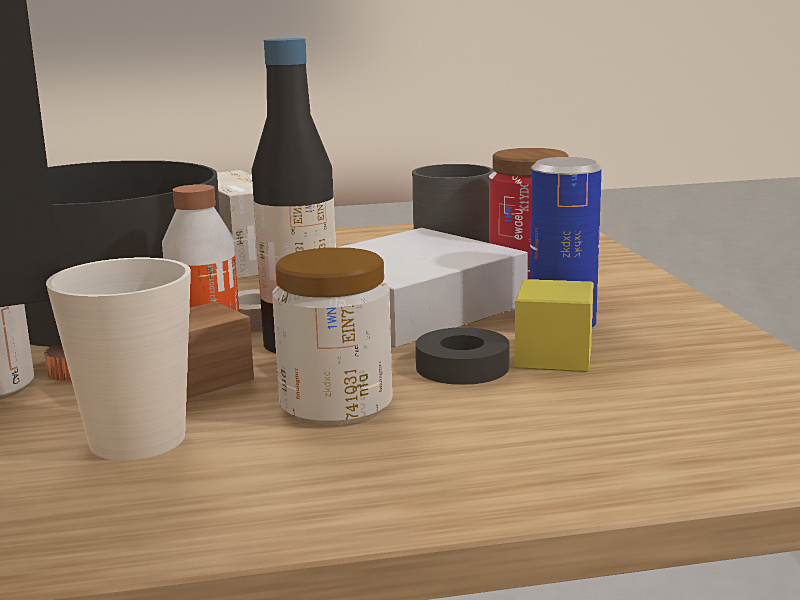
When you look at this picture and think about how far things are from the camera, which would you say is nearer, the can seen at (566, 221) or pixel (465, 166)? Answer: can seen at (566, 221)
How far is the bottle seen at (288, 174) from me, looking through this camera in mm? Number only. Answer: 728
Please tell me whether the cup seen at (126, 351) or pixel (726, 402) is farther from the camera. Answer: pixel (726, 402)
